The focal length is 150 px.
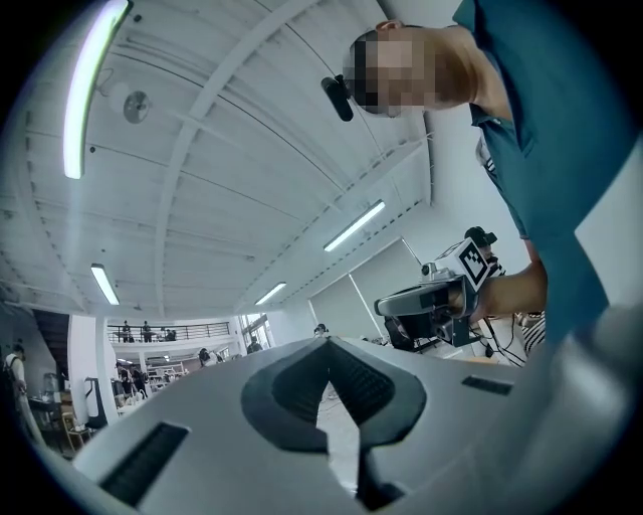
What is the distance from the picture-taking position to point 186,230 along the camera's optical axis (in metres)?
1.468

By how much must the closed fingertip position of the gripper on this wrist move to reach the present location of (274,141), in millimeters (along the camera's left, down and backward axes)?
(462, -1143, -1041)

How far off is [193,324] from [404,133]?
10.570m

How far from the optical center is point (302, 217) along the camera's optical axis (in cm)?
221.6

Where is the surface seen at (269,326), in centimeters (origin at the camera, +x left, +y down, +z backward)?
(224.3, 273.3, -578.0)

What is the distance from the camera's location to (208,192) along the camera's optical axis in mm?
1265

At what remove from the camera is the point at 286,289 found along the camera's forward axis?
4517 mm

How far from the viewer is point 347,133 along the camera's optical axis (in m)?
1.319

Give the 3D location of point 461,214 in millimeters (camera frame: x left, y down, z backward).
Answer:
(-2422, -801, -2087)

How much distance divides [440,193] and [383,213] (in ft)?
3.984

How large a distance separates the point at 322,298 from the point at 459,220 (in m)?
4.073

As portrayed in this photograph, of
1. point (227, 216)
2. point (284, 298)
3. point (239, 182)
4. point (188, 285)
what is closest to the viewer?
point (239, 182)

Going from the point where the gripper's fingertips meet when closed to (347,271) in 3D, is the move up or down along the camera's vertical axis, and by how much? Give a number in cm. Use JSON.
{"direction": "down", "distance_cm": 25.3}

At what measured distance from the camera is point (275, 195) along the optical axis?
1.684 meters

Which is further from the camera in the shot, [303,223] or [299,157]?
[303,223]

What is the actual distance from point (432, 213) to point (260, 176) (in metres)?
3.601

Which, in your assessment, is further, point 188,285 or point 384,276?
point 384,276

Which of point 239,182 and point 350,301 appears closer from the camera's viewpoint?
point 239,182

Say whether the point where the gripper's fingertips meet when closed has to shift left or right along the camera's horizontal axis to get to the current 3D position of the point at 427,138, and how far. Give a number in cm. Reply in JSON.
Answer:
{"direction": "right", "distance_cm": 132.3}

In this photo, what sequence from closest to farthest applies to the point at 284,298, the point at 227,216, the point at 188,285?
the point at 227,216 < the point at 188,285 < the point at 284,298

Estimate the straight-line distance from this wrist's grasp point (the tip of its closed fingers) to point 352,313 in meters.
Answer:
4.317

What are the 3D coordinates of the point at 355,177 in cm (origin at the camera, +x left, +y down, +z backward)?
(-42.1, -112.7, -190.6)

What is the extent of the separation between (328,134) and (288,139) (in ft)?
1.314

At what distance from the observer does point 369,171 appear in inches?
74.85

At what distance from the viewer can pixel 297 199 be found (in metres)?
1.880

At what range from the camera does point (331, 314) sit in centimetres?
445.6

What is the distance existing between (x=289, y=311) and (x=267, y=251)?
3.308m
